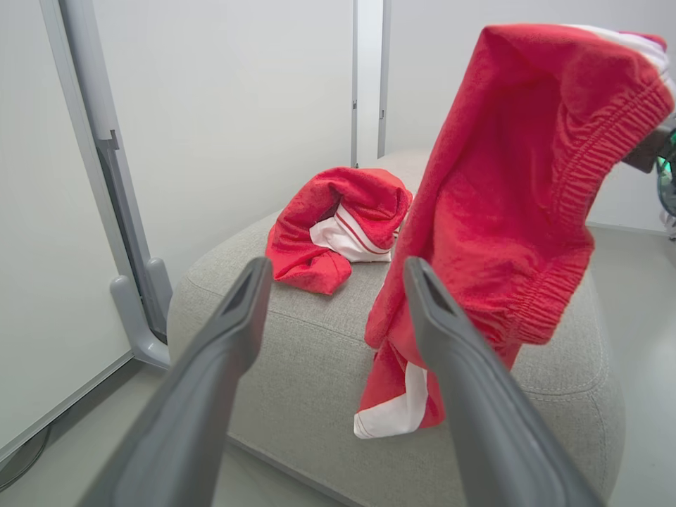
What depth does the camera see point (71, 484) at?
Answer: 54.9 cm
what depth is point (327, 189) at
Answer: 40.4 cm
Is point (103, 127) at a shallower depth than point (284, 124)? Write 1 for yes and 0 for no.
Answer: 1
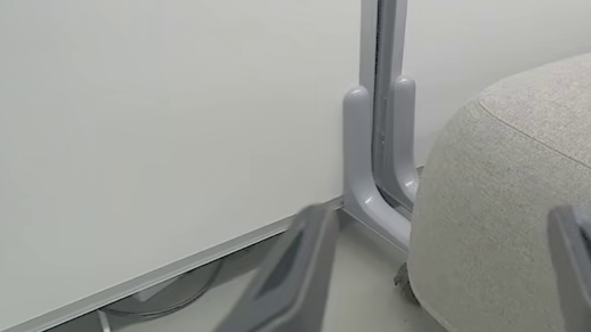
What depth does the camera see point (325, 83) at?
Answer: 70.4 cm
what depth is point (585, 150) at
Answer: 37.7 cm
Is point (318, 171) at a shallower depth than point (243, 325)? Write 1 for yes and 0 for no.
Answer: 0
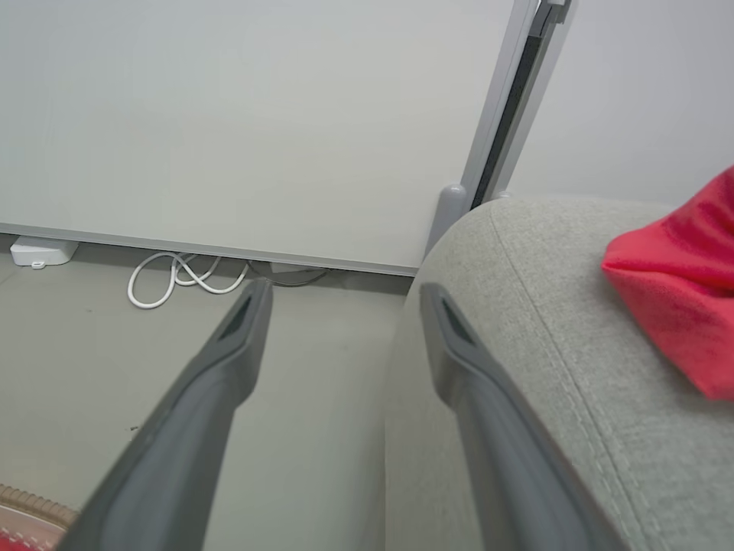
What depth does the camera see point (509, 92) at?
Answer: 51.1 cm
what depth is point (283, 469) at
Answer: 43.4 cm
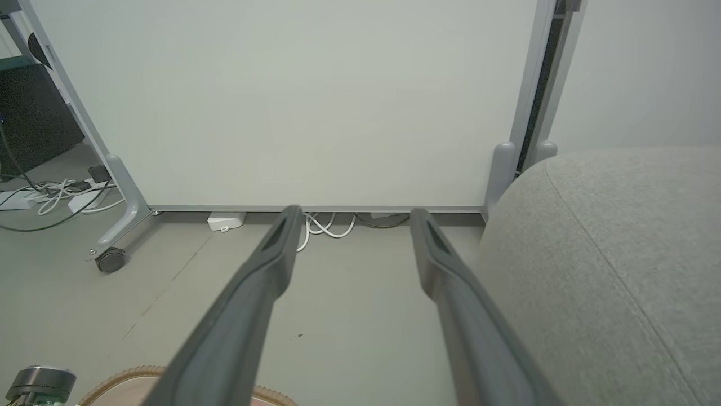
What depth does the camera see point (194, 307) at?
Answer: 58.0 cm
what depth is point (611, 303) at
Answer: 16.5 cm
